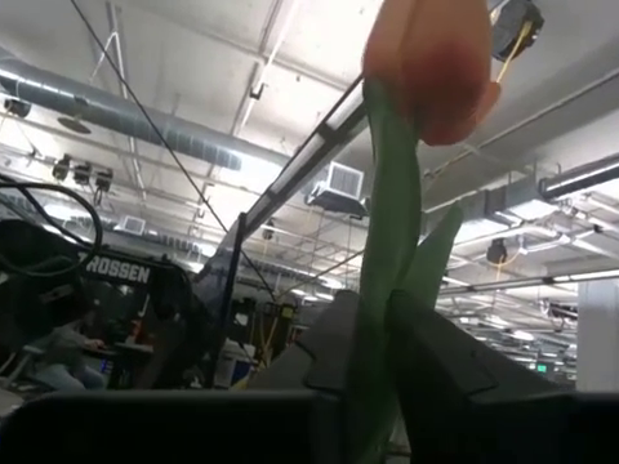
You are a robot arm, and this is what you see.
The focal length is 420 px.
The orange tulip seen at (427,57) sits 2.7 inches from the gripper's fingertips.
